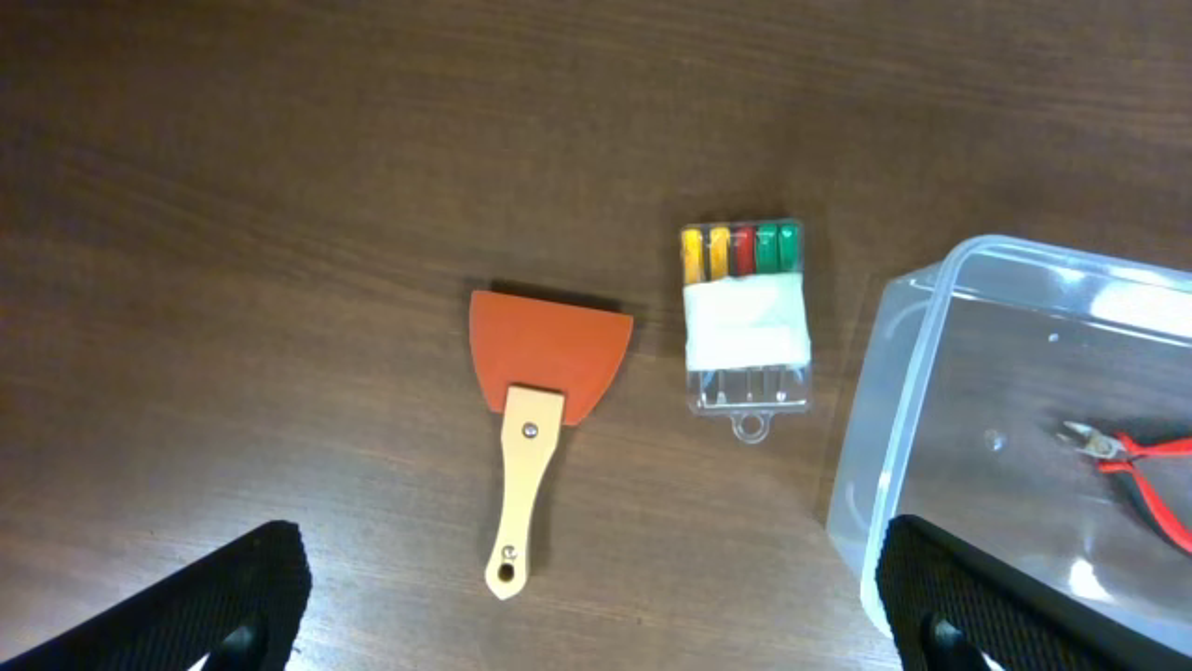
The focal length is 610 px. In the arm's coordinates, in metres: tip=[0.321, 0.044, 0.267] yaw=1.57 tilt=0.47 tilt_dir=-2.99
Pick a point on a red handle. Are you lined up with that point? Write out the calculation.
Red handle: at (1151, 509)
Where the gripper would land: (630, 397)
Error right in the picture ≈ 0.305 m
Error up in the picture ≈ -0.060 m
Picture right, in the arm's axes = (cos(yaw), sin(yaw)) = (cos(1.57), sin(1.57)) = (0.001, 1.000)
Picture up, in the arm's axes = (-sin(yaw), cos(yaw)) = (-1.000, 0.001)
Move = error right · picture right + error up · picture up = 0.305 · (0.001, 1.000) + (-0.060) · (-1.000, 0.001) = (0.060, 0.305) m
Target = tip + move = (0.321, 0.044) + (0.060, 0.305) = (0.381, 0.349) m
Length of the move = √(0.060² + 0.305²) = 0.311 m
Lined up (within 0.02 m)? 0.311 ≥ 0.02, so no
